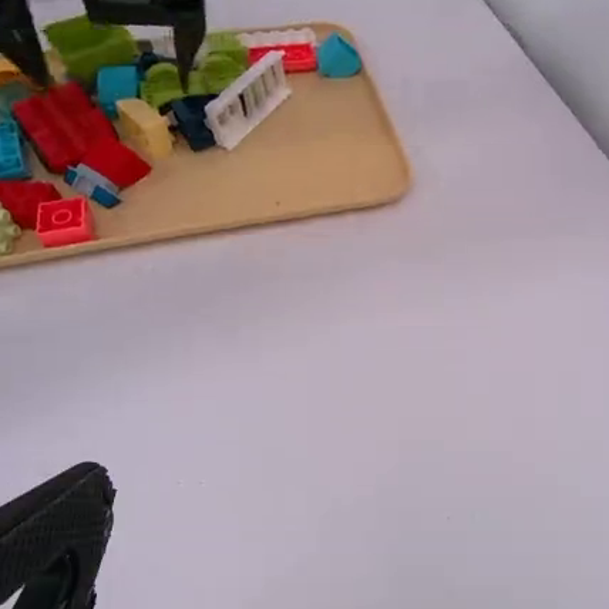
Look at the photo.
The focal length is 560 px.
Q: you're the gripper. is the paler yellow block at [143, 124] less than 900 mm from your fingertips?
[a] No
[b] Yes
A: b
